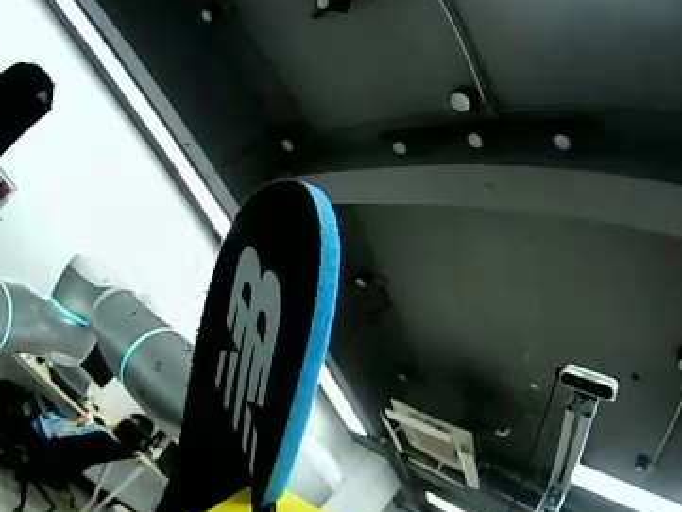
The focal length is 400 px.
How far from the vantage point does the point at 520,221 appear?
2.36 m

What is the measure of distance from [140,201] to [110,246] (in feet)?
1.46

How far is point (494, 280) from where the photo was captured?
2780 millimetres

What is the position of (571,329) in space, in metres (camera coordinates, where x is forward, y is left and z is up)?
(2.447, -1.641, -0.418)

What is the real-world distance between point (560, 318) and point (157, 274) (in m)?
3.10

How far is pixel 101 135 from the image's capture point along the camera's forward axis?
2.63m

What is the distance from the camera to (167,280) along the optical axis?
10.151 ft

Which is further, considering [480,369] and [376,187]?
[480,369]

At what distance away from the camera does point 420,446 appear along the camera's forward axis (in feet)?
12.22

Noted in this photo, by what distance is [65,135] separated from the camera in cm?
242.0

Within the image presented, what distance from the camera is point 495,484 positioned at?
135.32 inches

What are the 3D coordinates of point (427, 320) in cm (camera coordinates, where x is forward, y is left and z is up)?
(360.0, -80.9, -56.4)

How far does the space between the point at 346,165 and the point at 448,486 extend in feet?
12.37

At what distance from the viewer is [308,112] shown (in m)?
2.98

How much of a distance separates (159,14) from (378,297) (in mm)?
3239

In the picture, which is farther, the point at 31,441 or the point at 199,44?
the point at 199,44

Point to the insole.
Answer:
(269,348)

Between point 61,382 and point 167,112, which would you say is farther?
point 167,112
